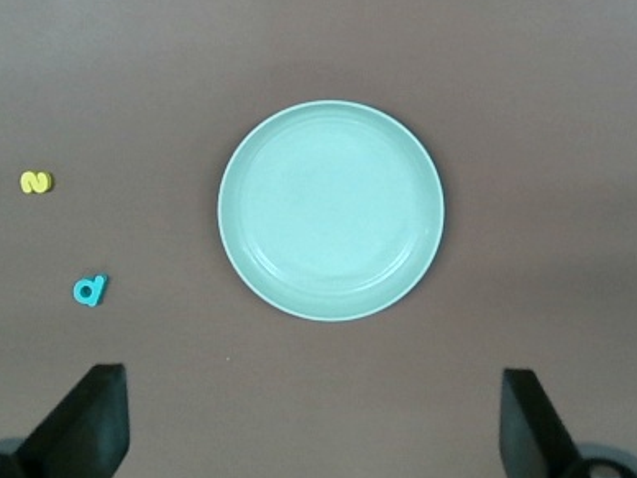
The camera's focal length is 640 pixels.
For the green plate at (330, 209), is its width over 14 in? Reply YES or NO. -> NO
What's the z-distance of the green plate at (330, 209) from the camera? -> 57.6 cm
